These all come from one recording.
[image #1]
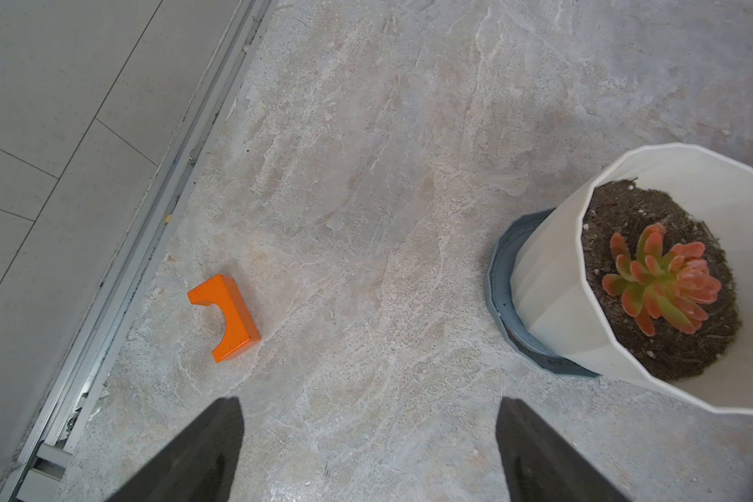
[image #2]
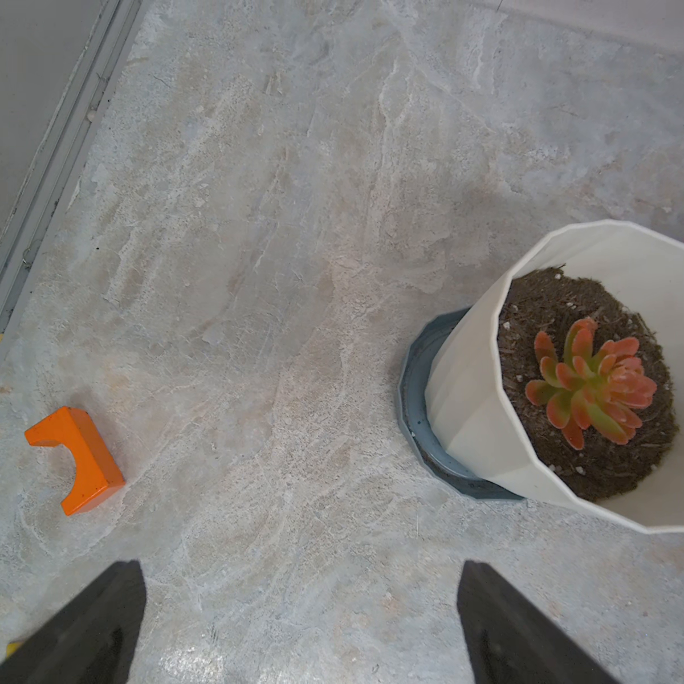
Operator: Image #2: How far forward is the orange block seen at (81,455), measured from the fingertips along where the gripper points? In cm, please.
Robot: The orange block seen at (81,455): 13.2 centimetres.
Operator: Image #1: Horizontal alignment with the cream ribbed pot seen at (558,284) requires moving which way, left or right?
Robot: I'm going with right.
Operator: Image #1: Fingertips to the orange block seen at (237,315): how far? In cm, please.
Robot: 19.7 centimetres in a straight line.
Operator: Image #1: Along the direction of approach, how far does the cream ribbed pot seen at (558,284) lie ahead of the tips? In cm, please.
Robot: It's 9.6 centimetres.
